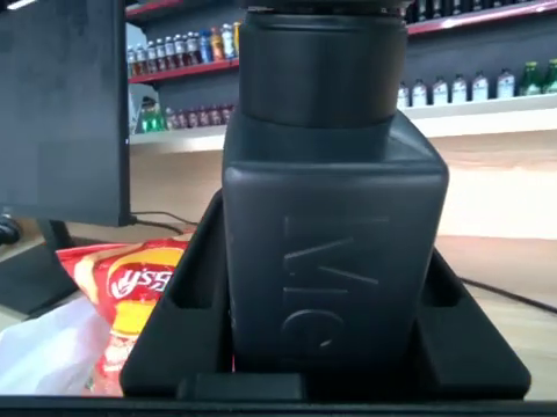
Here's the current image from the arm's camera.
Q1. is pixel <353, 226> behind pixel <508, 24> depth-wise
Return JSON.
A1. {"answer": false}

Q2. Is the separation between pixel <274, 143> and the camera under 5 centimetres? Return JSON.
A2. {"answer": false}

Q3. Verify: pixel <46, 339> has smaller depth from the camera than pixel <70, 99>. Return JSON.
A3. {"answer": true}

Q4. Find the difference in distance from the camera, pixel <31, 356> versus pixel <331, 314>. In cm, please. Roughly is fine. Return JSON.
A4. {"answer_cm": 19}

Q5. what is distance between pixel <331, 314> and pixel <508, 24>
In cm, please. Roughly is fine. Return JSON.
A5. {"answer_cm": 208}

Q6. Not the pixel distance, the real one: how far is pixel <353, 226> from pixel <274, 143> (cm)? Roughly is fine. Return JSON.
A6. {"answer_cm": 2}

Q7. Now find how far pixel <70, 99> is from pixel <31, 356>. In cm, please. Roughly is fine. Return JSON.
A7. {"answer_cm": 31}

